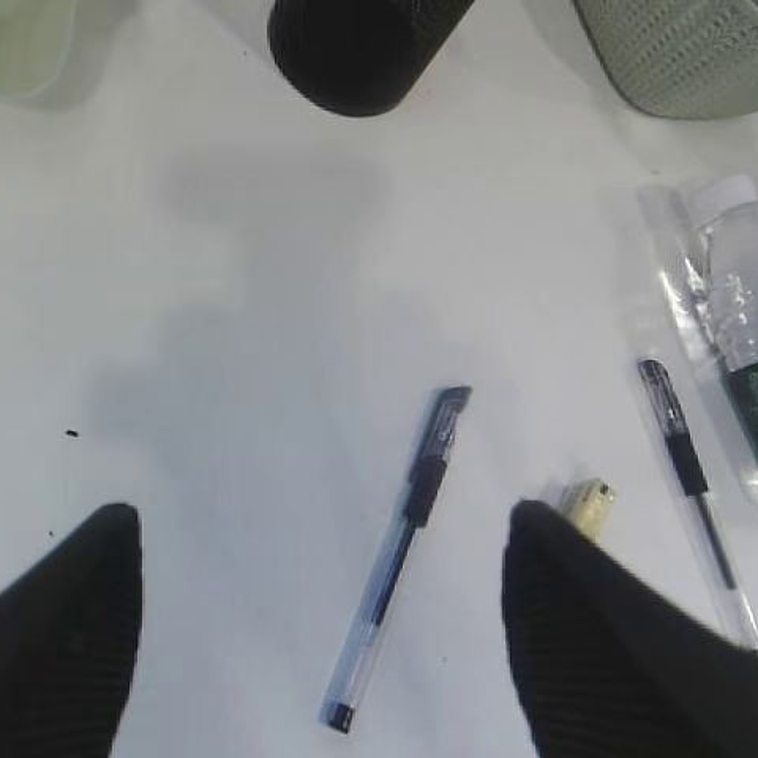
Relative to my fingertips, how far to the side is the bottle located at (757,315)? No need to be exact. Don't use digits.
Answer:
right two hundred seventeen millimetres
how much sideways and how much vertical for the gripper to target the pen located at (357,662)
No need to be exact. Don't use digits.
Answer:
right fifteen millimetres, down one hundred forty-four millimetres
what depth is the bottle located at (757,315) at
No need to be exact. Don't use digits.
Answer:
three hundred eighty-seven millimetres
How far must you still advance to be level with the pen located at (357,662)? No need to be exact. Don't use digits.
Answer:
one hundred thirty-four millimetres
